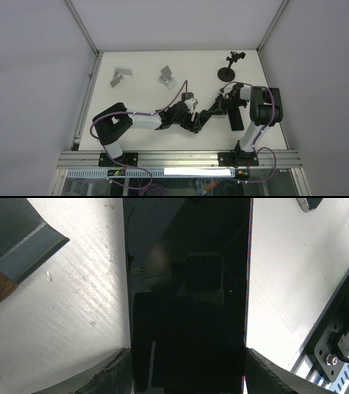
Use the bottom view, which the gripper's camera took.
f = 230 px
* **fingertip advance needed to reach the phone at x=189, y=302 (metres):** 0.020
